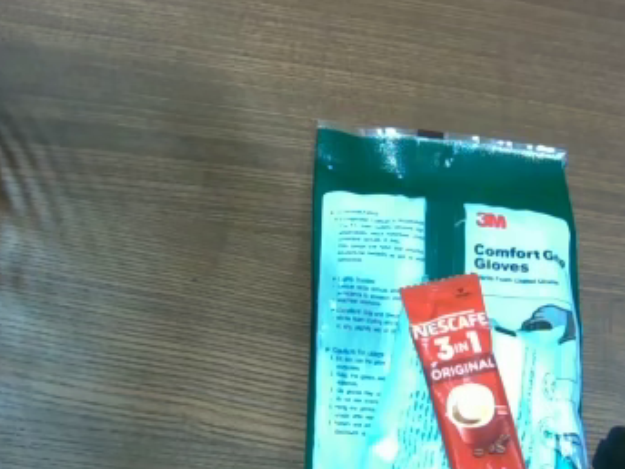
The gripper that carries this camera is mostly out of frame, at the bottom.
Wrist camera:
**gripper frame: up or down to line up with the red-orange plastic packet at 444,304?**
down

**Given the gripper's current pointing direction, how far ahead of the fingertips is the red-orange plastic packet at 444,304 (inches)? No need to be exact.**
5

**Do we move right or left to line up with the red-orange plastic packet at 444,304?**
right

